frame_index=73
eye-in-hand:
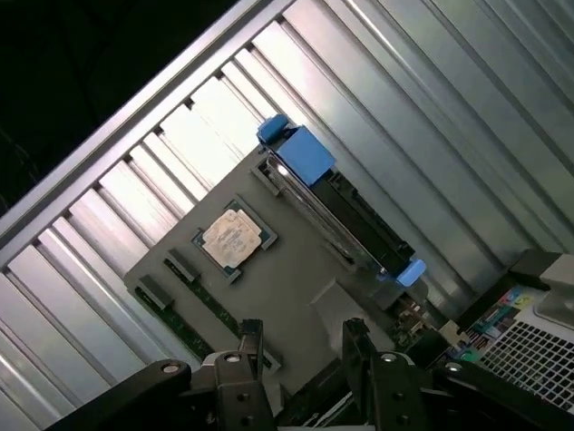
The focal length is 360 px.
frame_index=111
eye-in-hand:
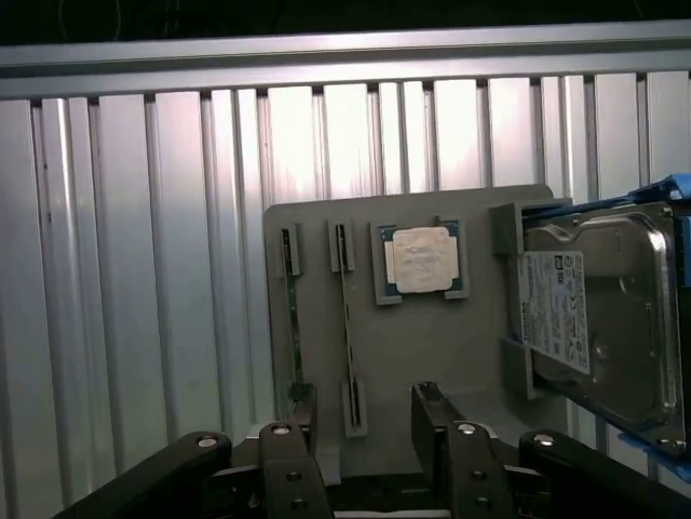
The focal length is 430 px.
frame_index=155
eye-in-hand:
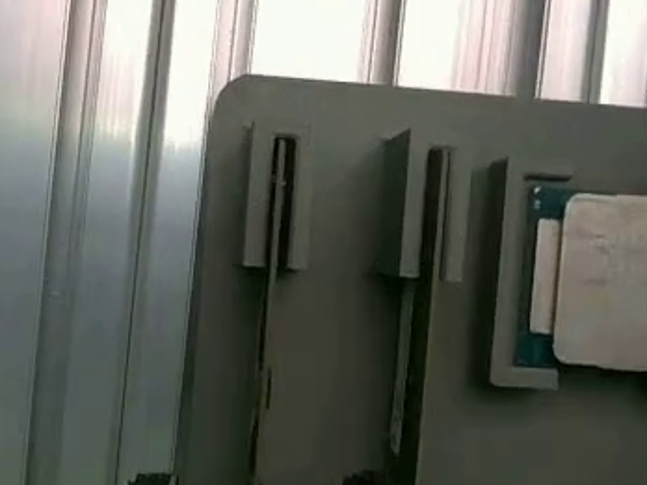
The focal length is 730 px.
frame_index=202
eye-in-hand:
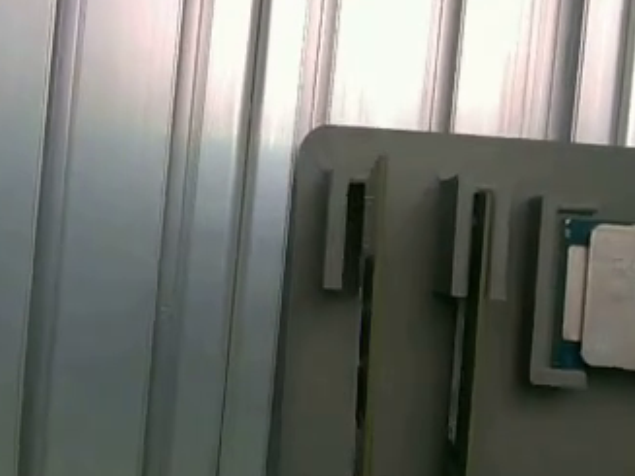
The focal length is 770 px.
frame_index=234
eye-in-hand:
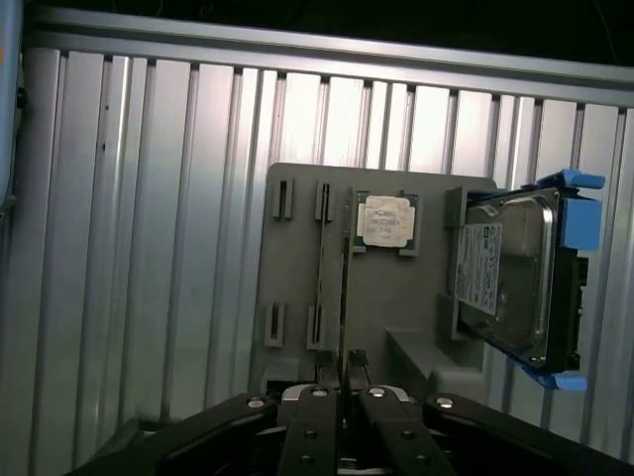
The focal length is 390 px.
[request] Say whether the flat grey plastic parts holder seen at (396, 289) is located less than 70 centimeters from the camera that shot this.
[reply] yes
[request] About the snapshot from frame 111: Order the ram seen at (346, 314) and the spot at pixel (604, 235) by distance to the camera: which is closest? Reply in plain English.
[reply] The nearer one is the spot at pixel (604, 235).
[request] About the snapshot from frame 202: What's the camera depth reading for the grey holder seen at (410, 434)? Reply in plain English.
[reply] About 23.7 centimeters from the camera.
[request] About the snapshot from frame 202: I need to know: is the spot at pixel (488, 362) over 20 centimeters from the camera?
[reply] yes
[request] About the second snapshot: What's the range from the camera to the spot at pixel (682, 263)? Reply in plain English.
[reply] I'd estimate 15.5 centimeters.
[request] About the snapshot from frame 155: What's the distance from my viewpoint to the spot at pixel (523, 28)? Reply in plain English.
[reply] The spot at pixel (523, 28) sits about 21.0 centimeters away.
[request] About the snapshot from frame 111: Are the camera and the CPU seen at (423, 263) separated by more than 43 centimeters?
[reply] no
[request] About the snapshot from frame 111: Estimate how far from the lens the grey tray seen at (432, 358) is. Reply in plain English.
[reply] 30.2 centimeters or so.
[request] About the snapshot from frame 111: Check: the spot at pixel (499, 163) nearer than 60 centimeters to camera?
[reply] yes
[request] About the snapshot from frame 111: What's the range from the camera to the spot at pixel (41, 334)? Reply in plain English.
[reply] Somewhere near 30.0 centimeters.
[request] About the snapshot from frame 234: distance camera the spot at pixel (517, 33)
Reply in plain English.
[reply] Looks like 115.7 centimeters.
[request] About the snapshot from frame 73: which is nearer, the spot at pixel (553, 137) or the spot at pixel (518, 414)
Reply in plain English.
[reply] Closer: the spot at pixel (518, 414)
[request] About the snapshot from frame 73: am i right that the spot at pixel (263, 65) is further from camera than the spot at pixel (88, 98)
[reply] no
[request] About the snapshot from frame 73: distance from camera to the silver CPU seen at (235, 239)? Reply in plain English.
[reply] Approximately 32.3 centimeters.
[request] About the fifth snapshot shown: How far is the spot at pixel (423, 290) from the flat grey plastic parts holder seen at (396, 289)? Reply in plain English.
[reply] Estimated: 2.4 centimeters.
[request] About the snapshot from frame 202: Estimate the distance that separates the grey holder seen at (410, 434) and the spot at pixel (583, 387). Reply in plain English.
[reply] It comes to 5.6 centimeters.
